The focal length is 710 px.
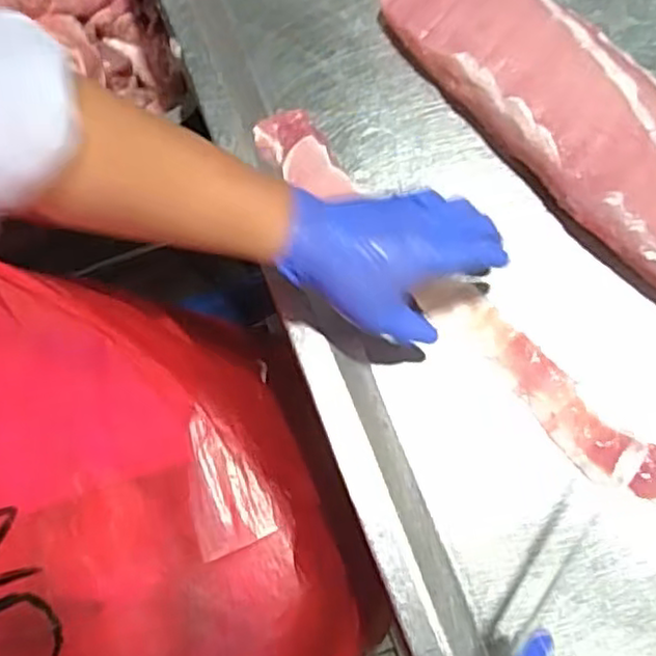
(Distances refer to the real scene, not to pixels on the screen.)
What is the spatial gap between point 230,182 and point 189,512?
0.642 feet

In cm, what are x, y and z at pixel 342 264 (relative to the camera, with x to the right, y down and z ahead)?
(1.0, -4.2, 46.6)

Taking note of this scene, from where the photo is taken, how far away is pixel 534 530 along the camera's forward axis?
1.704ft

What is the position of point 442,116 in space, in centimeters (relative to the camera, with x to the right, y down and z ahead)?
(9.9, -18.0, 59.6)

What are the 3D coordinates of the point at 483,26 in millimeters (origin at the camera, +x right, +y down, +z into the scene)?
(126, -244, 561)

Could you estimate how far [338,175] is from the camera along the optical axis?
584mm

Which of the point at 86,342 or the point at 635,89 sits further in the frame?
the point at 635,89

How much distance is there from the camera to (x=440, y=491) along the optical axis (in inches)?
21.27

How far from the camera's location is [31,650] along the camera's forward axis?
22.2 cm

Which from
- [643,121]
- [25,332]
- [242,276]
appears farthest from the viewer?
[242,276]

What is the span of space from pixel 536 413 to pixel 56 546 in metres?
0.377

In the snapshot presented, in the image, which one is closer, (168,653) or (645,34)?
(168,653)

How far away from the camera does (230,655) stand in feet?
1.070

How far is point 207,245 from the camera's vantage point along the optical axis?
44.3cm

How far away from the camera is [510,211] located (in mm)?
569

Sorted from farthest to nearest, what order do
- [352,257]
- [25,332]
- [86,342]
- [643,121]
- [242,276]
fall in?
[242,276] → [643,121] → [352,257] → [86,342] → [25,332]

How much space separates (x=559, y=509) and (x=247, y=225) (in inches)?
12.14

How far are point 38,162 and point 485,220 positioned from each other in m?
0.285

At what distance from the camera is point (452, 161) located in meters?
0.586

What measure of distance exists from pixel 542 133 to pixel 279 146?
0.211 metres

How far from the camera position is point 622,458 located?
515mm

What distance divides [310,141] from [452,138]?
119 millimetres
